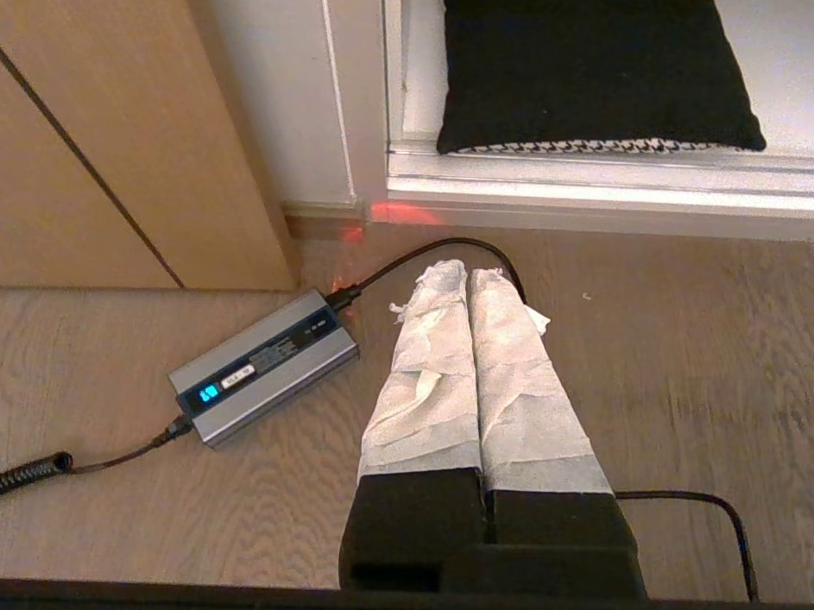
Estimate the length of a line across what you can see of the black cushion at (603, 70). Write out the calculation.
Real size: about 40.6 cm
Endpoints: (448, 70), (739, 70)
Size in pixels = 739 - 448 = 291 px
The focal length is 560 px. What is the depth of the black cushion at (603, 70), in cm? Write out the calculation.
Distance = focal length * real size / size in pixels = 560 * 40.6 / 291 = 78.1 cm
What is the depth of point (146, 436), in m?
0.722
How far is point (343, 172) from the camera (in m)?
0.752
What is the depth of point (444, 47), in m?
0.901
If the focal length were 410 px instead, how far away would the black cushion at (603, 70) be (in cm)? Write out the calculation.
Distance = focal length * real size / size in pixels = 410 * 40.6 / 291 = 57.2 cm
